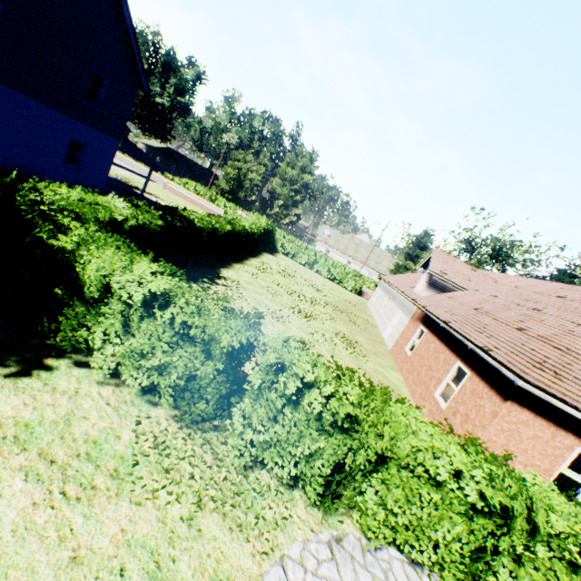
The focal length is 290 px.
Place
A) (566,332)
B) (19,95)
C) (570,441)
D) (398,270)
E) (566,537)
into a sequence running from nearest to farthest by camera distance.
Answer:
(566,537) → (570,441) → (566,332) → (19,95) → (398,270)

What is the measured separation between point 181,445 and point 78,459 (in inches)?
57.6

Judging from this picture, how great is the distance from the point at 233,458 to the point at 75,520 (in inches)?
93.0

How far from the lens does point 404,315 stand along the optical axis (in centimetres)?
1895

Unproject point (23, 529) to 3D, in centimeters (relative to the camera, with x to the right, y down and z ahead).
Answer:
(-286, 256, 311)

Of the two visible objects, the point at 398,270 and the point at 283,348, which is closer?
the point at 283,348

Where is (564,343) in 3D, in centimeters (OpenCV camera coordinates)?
(819, 159, 870)

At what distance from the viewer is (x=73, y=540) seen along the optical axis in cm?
322

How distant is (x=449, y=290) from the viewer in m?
18.3

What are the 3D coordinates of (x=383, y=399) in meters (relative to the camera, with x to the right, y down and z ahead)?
(1.72, 2.02, 5.37)

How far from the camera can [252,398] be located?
4.95 m

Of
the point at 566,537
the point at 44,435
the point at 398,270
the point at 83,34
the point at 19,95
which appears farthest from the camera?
the point at 398,270

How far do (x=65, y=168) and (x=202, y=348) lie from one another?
16.9m

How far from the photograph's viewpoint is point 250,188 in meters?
77.6

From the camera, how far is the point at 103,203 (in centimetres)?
823

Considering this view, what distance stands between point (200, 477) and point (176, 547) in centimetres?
98

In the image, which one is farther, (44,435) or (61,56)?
(61,56)

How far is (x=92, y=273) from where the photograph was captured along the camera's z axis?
191 inches

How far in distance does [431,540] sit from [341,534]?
1452 mm

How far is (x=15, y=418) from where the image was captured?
13.3ft

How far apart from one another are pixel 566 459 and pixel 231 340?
9533 millimetres

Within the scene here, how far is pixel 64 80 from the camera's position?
44.5 ft
